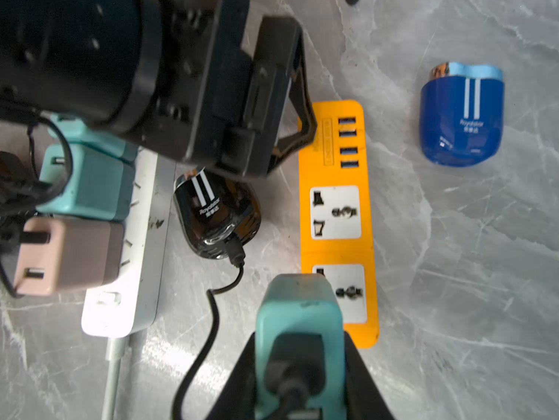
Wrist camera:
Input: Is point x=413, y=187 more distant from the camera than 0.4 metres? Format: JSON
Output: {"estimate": false}
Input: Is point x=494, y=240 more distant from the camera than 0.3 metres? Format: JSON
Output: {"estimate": false}
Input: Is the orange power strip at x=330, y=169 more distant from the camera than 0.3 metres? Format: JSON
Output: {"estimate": false}
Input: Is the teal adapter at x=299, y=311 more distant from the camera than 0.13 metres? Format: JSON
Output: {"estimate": false}
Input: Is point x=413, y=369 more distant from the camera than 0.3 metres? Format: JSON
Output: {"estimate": false}
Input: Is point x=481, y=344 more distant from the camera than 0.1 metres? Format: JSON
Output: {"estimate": true}
